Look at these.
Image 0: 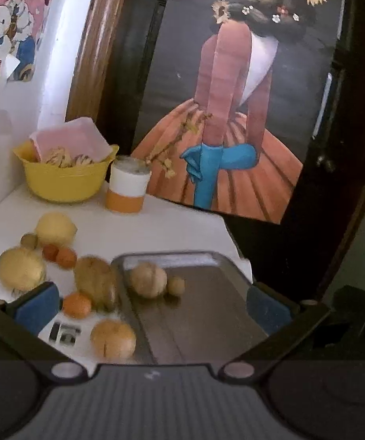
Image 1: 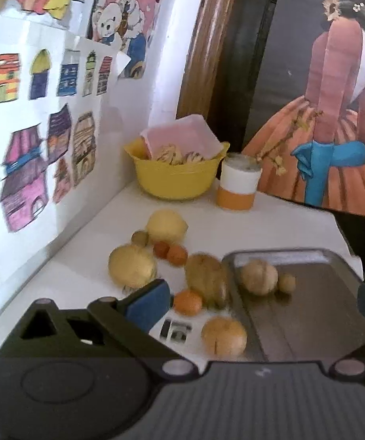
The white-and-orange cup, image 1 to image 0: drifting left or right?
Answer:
left
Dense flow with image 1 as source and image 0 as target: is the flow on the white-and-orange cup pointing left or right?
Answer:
left
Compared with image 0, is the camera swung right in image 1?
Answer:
no
